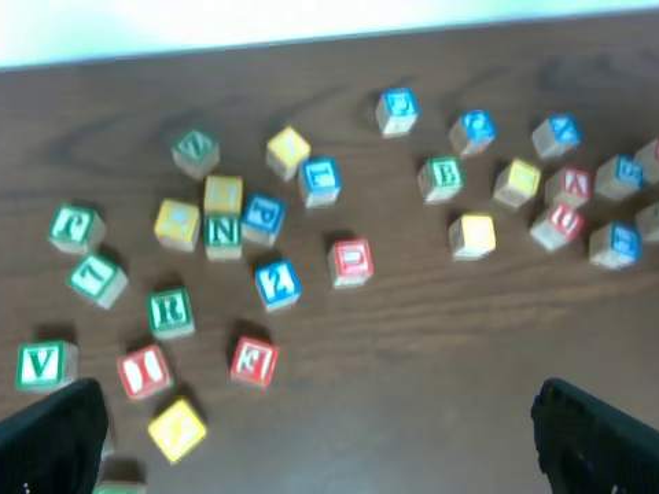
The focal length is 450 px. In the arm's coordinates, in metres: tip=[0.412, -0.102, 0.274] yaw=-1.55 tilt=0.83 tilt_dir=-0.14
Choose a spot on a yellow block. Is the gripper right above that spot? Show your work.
Yellow block: at (177, 430)
Spot straight below the gripper: (253, 413)
Error right in the image ≈ -0.054 m
Error up in the image ≈ -0.012 m
Image right, in the arm's axes = (cos(yaw), sin(yaw)) = (cos(-1.55), sin(-1.55)) = (0.021, -1.000)
Image up, in the arm's axes = (-sin(yaw), cos(yaw)) = (1.000, 0.021)
Move = error right * image right + error up * image up = -0.054 * (0.021, -1.000) + (-0.012) * (1.000, 0.021) = (-0.013, 0.054) m
New position = tip + move = (0.412, -0.102) + (-0.013, 0.054) = (0.399, -0.048) m
Distance to move = sqrt((-0.013)^2 + 0.054^2) = 0.056 m
Lined up (within 0.02 m)? 0.056 >= 0.02, so no
